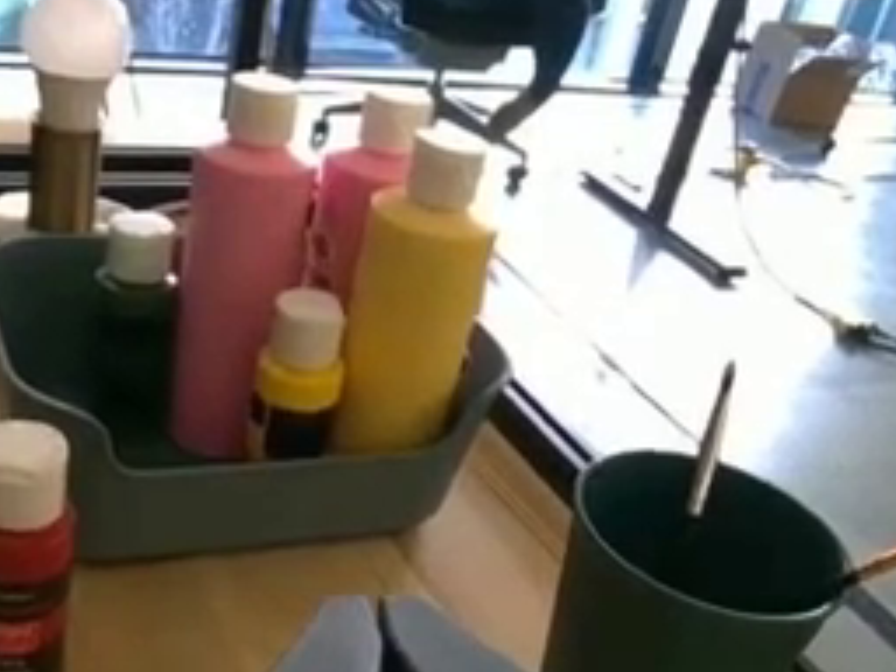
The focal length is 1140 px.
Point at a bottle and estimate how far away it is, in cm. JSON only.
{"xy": [428, 246], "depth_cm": 41.6}
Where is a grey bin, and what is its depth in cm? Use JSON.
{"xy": [166, 505], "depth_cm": 42.5}
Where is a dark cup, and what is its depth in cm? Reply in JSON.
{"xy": [694, 610], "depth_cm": 30.8}
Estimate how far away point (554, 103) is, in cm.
395.5
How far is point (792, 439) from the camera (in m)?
2.39
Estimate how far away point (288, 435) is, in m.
0.45
